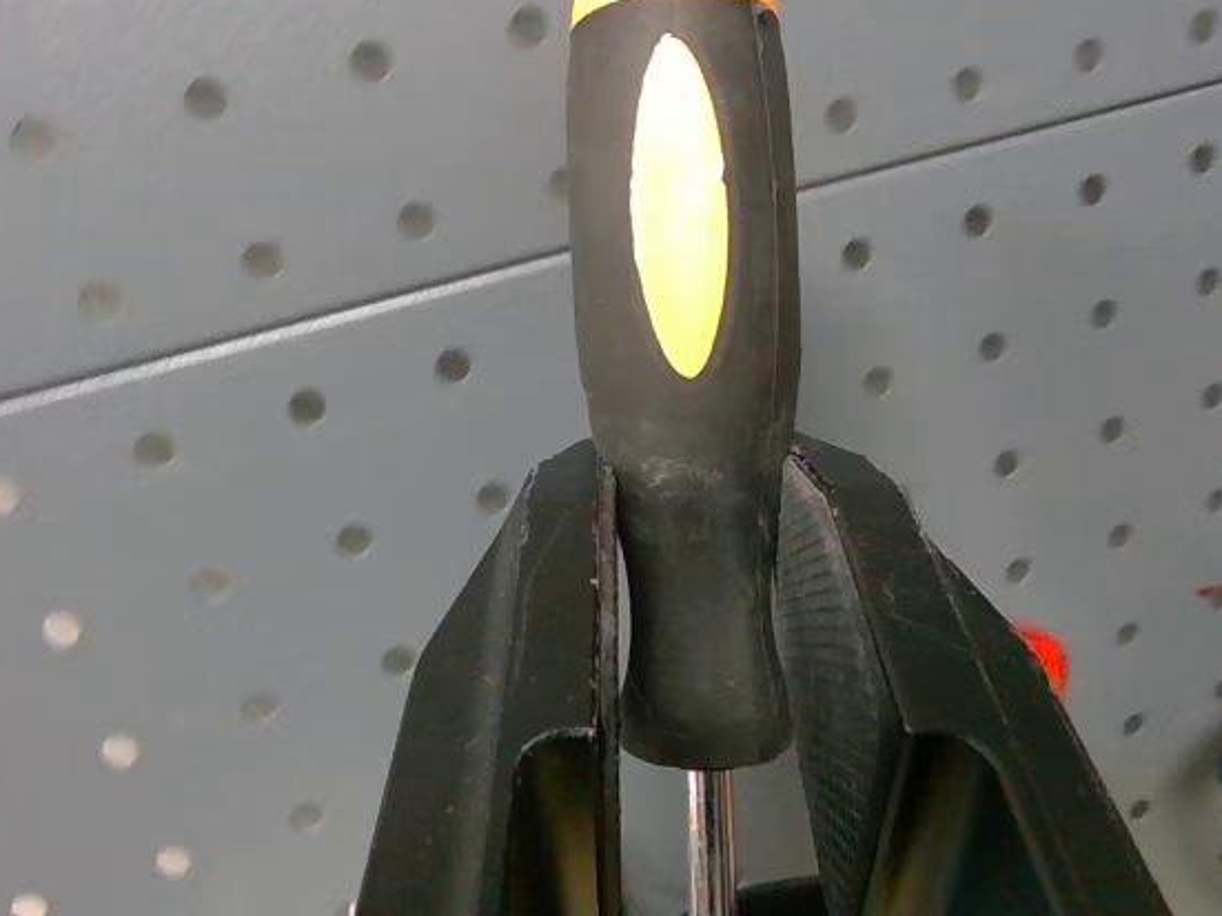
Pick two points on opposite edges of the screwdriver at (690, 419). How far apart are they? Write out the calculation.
Real size ≈ 2.1 cm
Opposite edges: (590, 422), (792, 416)
Apparent size = √((792 - 590)² + (422 - 416)²) = 202 px
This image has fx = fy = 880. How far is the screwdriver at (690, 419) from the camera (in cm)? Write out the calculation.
Depth = focal length · real size / apparent size = 880 · 2.1 / 202 = 9.1 cm
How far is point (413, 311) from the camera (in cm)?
15.1
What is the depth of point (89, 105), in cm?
13.4
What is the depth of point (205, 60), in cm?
13.6
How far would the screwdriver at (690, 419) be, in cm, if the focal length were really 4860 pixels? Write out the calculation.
Depth = focal length · real size / apparent size = 4860 · 2.1 / 202 = 50.5 cm
